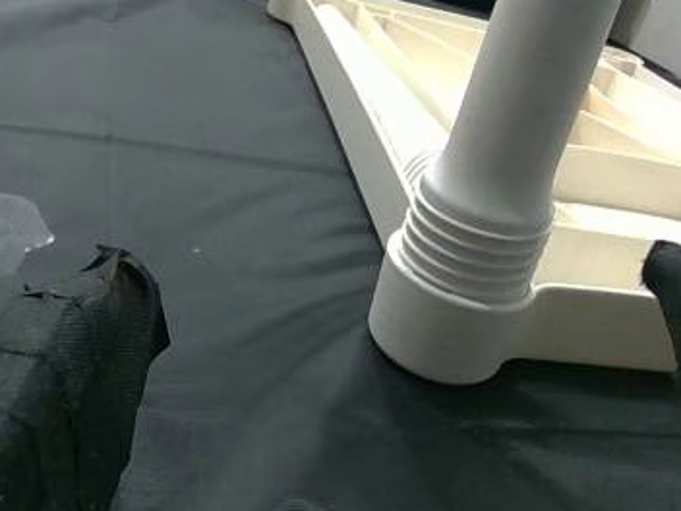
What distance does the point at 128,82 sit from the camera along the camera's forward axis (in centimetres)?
48.6

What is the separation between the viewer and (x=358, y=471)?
0.810 ft

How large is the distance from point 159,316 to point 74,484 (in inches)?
1.30

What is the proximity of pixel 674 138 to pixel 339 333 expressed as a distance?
39.4cm

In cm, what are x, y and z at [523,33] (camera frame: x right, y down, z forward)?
(5.6, -6.8, 23.6)

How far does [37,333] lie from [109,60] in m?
0.467

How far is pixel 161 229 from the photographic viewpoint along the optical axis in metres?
0.345

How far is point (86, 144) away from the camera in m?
0.398

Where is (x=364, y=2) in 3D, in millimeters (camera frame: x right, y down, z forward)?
(21, -217, 660)

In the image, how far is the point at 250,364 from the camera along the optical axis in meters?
0.280

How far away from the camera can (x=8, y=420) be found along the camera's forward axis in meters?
0.067

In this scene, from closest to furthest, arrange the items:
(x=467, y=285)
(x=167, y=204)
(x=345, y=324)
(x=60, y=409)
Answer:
1. (x=60, y=409)
2. (x=467, y=285)
3. (x=345, y=324)
4. (x=167, y=204)

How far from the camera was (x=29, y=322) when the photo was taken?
0.261 feet

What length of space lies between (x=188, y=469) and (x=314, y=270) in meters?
0.130

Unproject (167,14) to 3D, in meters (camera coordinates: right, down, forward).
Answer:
(-0.142, -0.197, 0.631)

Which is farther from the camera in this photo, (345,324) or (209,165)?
(209,165)

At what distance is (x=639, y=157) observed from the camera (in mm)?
474

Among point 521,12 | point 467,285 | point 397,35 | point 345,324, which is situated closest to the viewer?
point 521,12

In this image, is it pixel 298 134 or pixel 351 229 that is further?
pixel 298 134

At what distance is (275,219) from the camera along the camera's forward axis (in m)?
0.377

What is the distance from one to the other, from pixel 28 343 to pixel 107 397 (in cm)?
1.5

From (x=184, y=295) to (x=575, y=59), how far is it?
0.168 metres

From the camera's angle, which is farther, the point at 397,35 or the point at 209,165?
the point at 397,35
